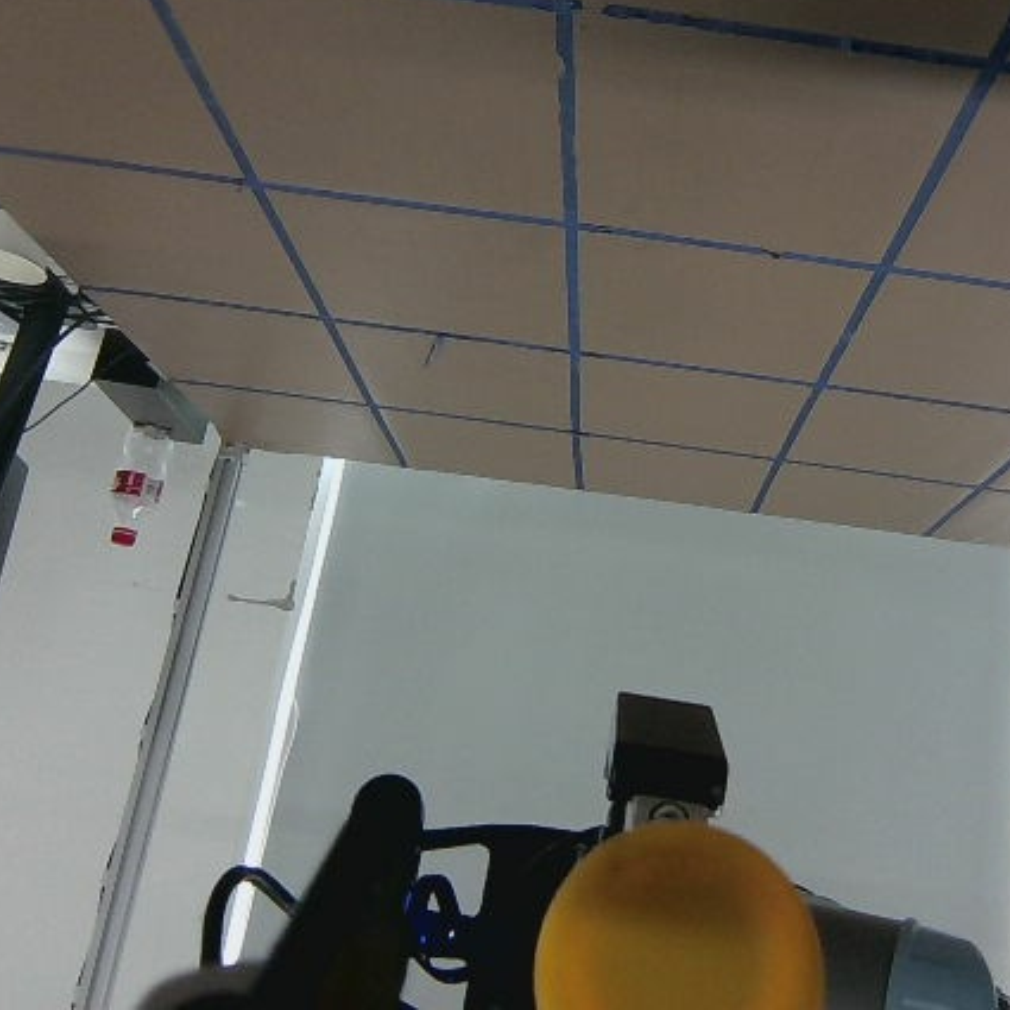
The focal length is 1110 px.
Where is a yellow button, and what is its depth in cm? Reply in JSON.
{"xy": [676, 920], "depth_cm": 15.6}
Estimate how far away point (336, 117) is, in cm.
73.5
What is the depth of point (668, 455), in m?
1.320
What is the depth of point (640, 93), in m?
0.672
